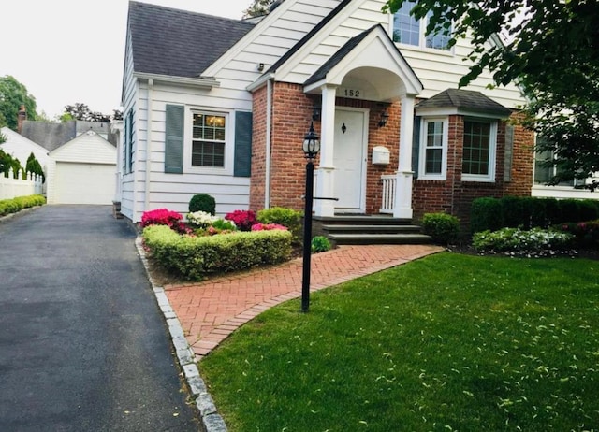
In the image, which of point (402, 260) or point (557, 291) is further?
point (402, 260)

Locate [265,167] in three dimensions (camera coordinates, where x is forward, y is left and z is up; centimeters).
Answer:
(1120, 78, 111)

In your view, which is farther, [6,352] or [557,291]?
[557,291]

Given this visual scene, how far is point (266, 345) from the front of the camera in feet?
15.0

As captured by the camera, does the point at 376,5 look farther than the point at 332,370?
Yes

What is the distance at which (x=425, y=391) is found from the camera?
3.64 m

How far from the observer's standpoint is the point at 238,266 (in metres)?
7.61

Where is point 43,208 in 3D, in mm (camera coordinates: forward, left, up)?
(22297, 11696, 363)

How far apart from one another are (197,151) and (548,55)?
9093 mm

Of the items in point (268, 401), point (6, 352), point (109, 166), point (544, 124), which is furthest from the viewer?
point (109, 166)

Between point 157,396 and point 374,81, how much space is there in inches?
376

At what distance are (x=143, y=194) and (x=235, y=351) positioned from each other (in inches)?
302

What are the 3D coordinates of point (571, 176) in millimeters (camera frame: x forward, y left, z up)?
(9969, -5554, 813)

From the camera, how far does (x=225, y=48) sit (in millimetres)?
13219

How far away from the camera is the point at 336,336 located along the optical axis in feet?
15.7

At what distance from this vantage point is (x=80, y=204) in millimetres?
27906

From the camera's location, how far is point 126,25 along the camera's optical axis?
1421cm

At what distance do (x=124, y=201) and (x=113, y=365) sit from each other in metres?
11.4

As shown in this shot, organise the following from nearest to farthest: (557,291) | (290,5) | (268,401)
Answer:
(268,401), (557,291), (290,5)

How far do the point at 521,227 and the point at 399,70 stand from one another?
4.31m

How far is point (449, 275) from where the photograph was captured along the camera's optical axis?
7.23m

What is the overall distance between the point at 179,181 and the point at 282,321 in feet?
23.3

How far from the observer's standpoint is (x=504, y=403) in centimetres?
343
